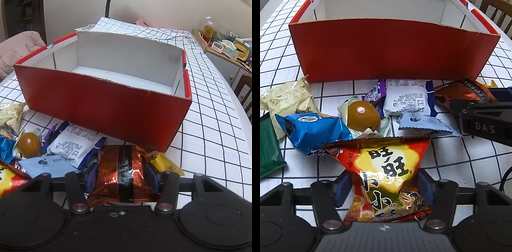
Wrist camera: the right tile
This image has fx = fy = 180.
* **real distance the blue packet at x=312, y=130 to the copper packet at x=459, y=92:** 0.18 metres
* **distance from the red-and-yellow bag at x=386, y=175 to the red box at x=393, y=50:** 0.16 metres
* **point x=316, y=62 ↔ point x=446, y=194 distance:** 0.22 metres
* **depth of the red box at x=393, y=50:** 0.21 metres
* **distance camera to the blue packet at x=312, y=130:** 0.14 metres
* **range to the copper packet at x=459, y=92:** 0.21 metres
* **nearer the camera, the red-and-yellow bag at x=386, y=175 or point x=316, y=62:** the red-and-yellow bag at x=386, y=175
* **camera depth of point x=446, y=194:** 0.08 metres
